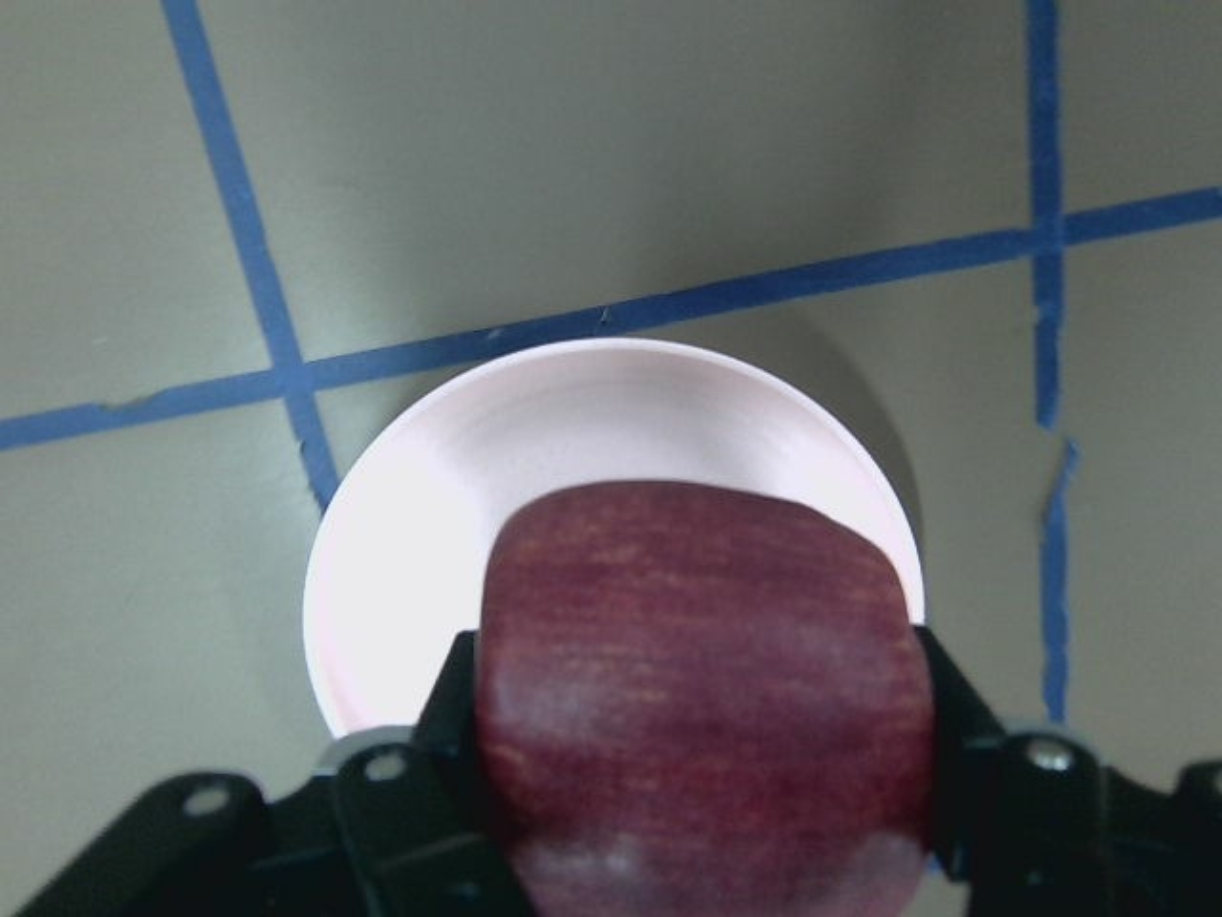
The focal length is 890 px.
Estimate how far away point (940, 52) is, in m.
0.258
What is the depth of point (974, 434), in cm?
29.4
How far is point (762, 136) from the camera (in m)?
0.265
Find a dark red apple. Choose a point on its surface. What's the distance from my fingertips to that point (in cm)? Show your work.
Where the fingertips would meet: pixel (690, 672), depth ≈ 15.9 cm
Dark red apple: pixel (707, 705), depth ≈ 12.1 cm
Forward = object depth − fingertip depth = 12.1 − 15.9 = -3.8 cm
Right of the fingertips ≈ 0.0 cm
Down from the fingertips ≈ -0.5 cm
Straight-line distance = √(forward² + right² + down²) = √((-3.8)² + 0.0² + (-0.5)²) = 3.8 cm
